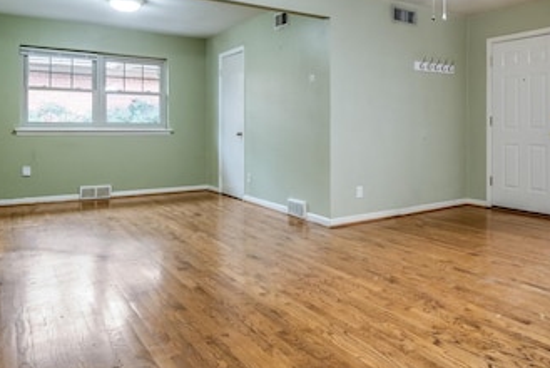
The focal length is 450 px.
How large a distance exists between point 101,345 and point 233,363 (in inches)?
28.2

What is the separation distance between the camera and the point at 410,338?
7.53ft

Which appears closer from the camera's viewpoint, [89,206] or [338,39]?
[338,39]

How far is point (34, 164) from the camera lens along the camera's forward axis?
7.06 m

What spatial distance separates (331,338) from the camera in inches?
94.1

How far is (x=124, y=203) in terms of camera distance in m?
6.98

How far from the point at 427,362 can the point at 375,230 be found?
261 centimetres

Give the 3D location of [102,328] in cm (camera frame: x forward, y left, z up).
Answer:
(277, 85, -73)

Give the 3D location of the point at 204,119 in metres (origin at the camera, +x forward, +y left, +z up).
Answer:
(8.02, 1.09, 1.12)

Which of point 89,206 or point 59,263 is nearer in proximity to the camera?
point 59,263

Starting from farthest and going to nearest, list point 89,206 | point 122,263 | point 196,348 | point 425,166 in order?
point 89,206 > point 425,166 > point 122,263 > point 196,348

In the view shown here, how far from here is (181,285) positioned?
11.0 feet

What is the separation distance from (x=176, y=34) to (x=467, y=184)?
5.09m

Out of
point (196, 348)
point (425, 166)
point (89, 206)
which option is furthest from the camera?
point (89, 206)

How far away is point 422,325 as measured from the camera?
7.97 ft

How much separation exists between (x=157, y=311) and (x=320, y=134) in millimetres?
2583

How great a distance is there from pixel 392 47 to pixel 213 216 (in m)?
2.89

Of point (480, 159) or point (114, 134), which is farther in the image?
point (114, 134)

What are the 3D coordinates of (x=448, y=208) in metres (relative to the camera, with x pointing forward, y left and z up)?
(5.56, -2.24, -0.32)

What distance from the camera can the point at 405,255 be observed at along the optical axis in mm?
3714

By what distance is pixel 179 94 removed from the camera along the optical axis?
7.81 meters

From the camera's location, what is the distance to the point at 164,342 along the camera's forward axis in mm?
2532

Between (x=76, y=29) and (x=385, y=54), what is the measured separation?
15.1 feet
